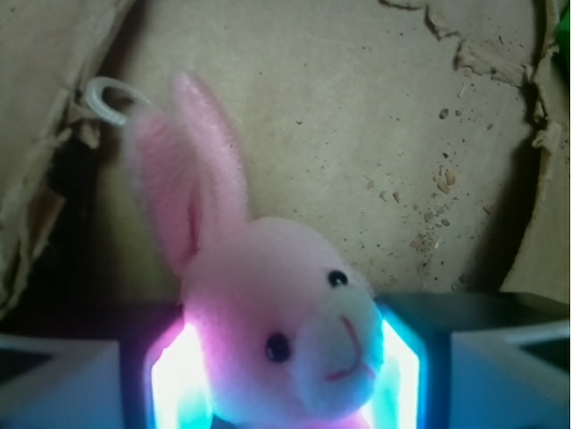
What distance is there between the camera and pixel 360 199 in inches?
2.92

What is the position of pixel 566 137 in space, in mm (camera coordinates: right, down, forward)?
(89, -24, 77)

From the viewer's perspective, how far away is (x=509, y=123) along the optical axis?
7.6cm

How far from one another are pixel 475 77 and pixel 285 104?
0.051 m

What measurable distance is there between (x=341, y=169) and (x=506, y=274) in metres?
0.059

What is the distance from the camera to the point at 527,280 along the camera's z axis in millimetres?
80

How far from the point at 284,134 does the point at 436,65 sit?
0.142ft

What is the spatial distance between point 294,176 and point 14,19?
0.236 feet

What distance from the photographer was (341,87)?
0.228 ft

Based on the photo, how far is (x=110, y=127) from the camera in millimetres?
63

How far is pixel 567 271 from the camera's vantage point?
3.24 inches

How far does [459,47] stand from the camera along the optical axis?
71 millimetres

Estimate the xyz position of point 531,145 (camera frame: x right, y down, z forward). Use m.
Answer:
(0.074, -0.021, 0.077)

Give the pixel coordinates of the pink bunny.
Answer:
(285, 331)

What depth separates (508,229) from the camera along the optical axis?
80mm
